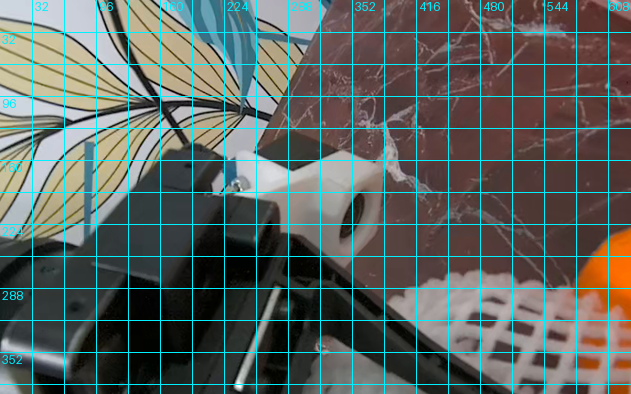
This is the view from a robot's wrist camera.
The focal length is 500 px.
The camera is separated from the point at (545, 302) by 5.8 inches.
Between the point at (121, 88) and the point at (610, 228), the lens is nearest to the point at (610, 228).
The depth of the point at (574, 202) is 9.1 inches.
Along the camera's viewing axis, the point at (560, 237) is 8.9 inches out.
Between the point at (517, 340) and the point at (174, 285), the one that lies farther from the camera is the point at (517, 340).
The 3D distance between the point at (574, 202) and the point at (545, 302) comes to 3.9 inches.
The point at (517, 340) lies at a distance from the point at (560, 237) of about 4.1 inches.
